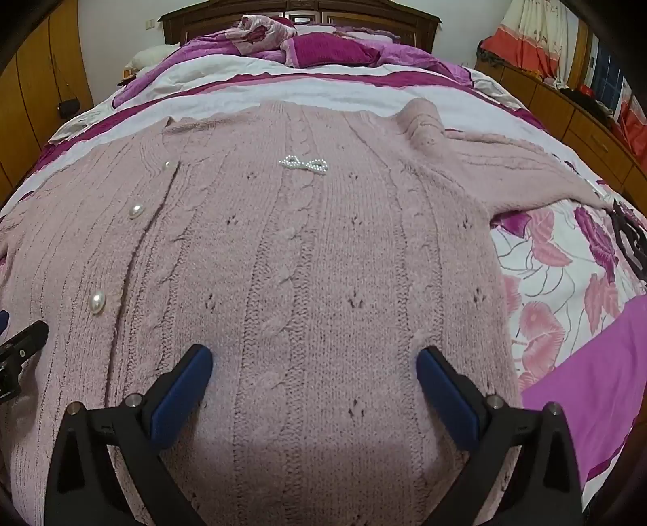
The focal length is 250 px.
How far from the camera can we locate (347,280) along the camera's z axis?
113mm

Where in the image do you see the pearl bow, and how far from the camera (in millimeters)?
(304, 165), 168 millimeters

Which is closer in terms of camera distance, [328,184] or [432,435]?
[432,435]

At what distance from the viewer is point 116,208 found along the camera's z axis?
0.452 feet

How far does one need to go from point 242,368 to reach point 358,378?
4.5 cm

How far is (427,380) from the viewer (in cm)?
8.5

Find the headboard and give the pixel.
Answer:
[299,15]

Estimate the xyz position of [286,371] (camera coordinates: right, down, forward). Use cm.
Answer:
(-1.0, 3.6, 8.8)

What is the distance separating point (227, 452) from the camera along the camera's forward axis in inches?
2.83

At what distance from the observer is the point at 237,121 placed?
22.6 centimetres

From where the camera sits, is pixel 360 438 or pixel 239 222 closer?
pixel 360 438

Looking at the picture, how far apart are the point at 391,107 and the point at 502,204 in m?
0.214

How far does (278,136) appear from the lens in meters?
0.197

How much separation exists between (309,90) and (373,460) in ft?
1.380

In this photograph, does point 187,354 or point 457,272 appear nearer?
point 187,354

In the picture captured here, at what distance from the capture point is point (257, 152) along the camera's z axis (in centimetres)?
17.8

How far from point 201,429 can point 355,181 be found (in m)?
0.164

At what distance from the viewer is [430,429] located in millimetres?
78

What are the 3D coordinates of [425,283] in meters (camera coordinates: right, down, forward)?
(0.056, 0.004, 0.114)
